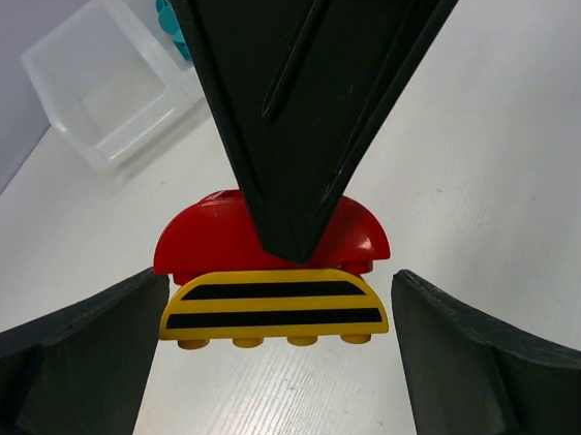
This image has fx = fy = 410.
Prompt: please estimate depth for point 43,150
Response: Roughly 50.1 centimetres.

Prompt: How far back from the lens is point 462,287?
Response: Roughly 29.3 centimetres.

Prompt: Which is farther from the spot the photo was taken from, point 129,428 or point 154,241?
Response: Point 154,241.

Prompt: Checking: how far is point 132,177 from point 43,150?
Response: Roughly 15.6 centimetres.

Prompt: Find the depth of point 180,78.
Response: Roughly 39.9 centimetres.

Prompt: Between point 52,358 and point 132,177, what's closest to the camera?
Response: Point 52,358.

